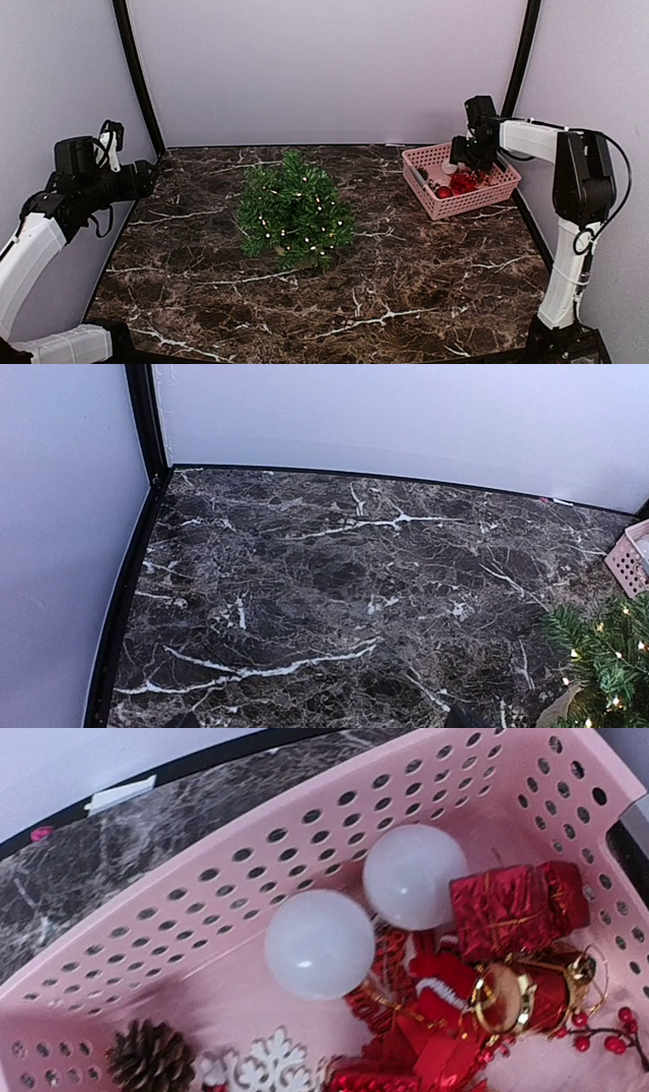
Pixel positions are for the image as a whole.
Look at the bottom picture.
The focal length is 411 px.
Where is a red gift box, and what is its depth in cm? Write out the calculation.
Pixel: (517, 907)
Endpoints: (512, 865), (527, 954)
Span in pixels = √((527 − 512)² + (954 − 865)²) = 90 px
Actual span ≈ 3.4 cm
Depth = focal length × actual span ÷ span in pixels = 411 × 3.4 ÷ 90 = 15.5 cm
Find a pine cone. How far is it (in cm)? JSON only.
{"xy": [150, 1062], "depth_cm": 16.2}
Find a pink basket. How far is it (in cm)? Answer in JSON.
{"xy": [233, 858], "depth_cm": 15.0}
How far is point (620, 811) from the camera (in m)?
0.143
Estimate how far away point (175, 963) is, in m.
0.191
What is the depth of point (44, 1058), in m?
0.140
